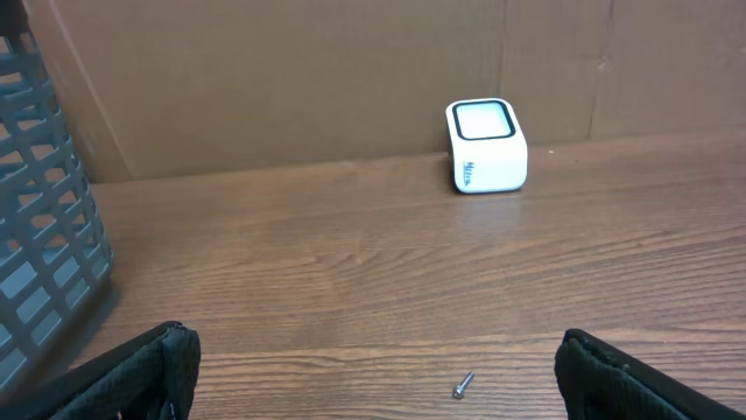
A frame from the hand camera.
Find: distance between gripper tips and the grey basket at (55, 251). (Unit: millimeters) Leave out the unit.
318
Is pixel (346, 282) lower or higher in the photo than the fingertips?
higher
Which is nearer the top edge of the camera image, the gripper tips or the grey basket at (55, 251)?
the grey basket at (55, 251)
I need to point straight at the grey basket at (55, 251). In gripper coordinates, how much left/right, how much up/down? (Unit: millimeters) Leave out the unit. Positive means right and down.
(-250, 85)
